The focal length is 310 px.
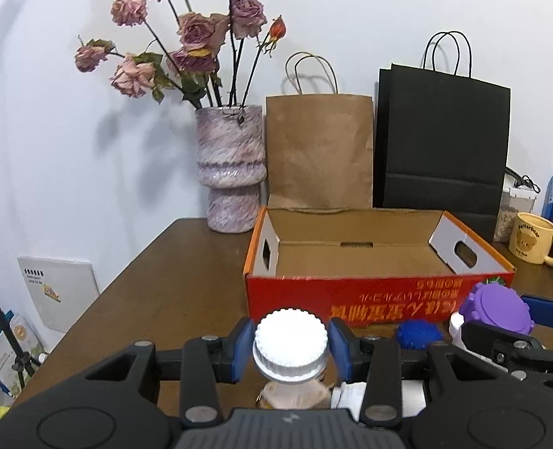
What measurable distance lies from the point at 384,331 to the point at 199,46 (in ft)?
1.506

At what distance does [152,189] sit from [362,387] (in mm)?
664

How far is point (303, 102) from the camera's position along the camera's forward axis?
0.560 meters

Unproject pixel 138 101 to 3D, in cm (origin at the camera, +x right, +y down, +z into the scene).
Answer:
(-32.9, -29.8, 64.3)

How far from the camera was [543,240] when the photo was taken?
428mm

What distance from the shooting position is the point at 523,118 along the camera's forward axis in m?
0.532

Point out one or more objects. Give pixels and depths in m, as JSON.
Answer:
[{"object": "worktop", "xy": [178, 270], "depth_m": 0.467}, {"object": "open red cardboard box", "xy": [360, 295], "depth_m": 0.309}, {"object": "white-capped bottle", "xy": [290, 340], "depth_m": 0.139}]

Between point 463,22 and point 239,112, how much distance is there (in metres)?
0.542

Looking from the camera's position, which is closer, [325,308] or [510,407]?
[510,407]

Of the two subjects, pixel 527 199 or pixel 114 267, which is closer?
pixel 527 199

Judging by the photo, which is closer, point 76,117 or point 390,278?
point 390,278

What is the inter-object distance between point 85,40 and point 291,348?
0.881 metres

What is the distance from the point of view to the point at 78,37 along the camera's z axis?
58.3cm

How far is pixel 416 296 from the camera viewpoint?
12.17 inches

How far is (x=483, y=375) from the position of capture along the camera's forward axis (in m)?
0.067

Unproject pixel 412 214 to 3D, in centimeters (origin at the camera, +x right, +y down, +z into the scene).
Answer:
(24.2, -2.1, 51.2)

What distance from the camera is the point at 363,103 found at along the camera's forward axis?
542 mm

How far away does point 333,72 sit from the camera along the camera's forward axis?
1.864ft
